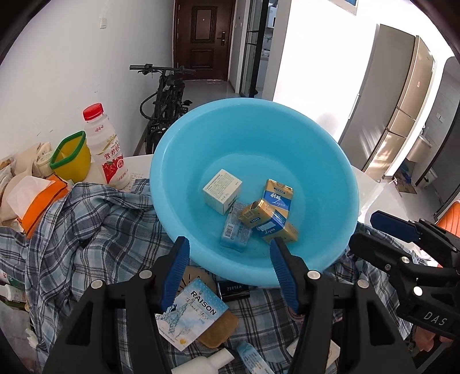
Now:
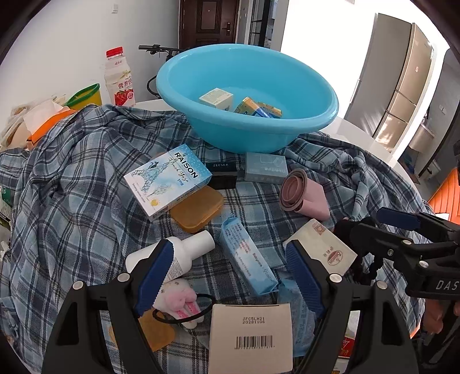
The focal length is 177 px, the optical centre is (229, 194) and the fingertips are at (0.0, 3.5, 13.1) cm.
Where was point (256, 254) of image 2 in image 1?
[267, 368]
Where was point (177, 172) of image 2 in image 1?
[197, 312]
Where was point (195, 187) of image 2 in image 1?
[215, 321]
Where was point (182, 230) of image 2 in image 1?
[206, 347]
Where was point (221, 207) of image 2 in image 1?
[237, 326]
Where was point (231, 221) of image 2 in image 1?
[248, 350]
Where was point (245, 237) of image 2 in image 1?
[259, 359]
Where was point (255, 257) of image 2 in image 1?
[265, 370]
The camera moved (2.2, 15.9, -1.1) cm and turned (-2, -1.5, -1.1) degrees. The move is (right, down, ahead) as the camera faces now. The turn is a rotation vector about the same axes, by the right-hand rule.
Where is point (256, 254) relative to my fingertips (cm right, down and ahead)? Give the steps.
Match in image 1: (267, 368)
Lens distortion: too large to triangulate
Depth ≈ 15.1 cm
Right of the camera ≈ 2.4 cm
Down from the camera ≈ 5.4 cm
From the fingertips = (right, down, depth) - fingertips = (2.4, 5.4, 15.1) - (0.0, 3.5, 13.1) = (2.4, 1.9, 2.0) cm
Between the fingers? no
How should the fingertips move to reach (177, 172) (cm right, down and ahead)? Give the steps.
Match in image 1: (197, 312)
Lens distortion: too large to triangulate
Depth ≈ 19.1 cm
Right of the camera ≈ -5.9 cm
Down from the camera ≈ -2.5 cm
From the fingertips = (right, down, depth) - fingertips = (-5.9, -2.5, 19.1) - (0.0, 3.5, 13.1) = (-5.9, -6.0, 6.0) cm
Between the fingers? no
